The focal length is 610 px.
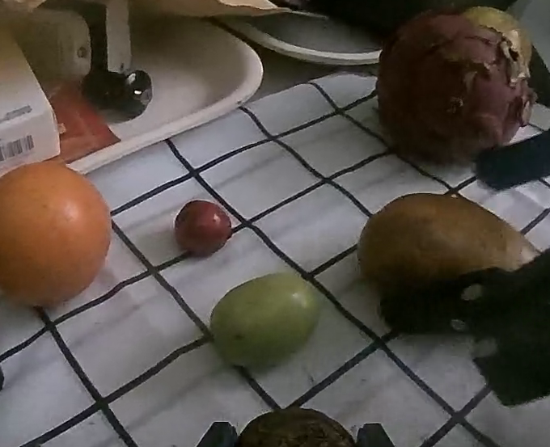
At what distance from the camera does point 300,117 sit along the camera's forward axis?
315 millimetres

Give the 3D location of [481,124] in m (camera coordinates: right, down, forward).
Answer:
(0.093, -0.047, 0.259)

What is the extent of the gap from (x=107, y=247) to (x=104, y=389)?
5.4 cm

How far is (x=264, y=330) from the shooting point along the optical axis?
0.193m

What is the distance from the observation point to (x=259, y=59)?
328 mm

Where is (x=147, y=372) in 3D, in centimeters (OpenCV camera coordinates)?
(-4.4, 5.1, 20.0)

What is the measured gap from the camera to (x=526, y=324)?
0.145 metres

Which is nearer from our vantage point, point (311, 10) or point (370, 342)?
point (370, 342)

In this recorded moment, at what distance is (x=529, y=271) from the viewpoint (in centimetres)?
15.4

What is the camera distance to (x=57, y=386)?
19.3 centimetres

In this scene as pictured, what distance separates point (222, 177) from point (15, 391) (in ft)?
0.440

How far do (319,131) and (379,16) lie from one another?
0.343 ft

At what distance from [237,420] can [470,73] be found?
0.177 metres

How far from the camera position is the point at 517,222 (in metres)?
0.266

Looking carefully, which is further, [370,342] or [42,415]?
[370,342]

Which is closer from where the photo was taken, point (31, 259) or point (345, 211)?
point (31, 259)

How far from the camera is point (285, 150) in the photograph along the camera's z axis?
294 mm

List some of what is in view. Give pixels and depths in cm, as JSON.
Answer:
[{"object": "cluttered tray", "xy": [214, 86], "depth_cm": 32.0}, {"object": "checked cloth", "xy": [174, 410], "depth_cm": 19.0}, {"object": "green fruit", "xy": [267, 318], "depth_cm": 19.4}, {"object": "small red fruit", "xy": [204, 225], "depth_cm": 23.6}]
